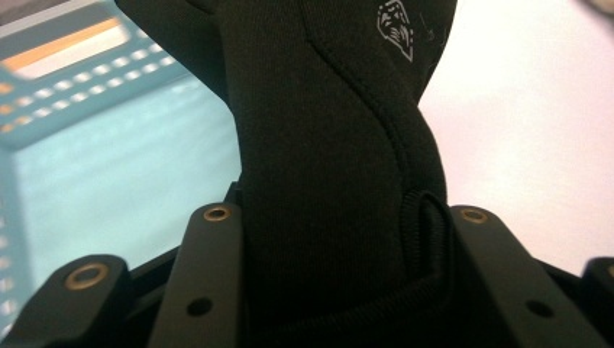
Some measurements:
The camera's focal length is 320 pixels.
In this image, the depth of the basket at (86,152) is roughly twenty-five centimetres.
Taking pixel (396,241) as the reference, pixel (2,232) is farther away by fifteen centimetres.
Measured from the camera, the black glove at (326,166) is seven centimetres away.
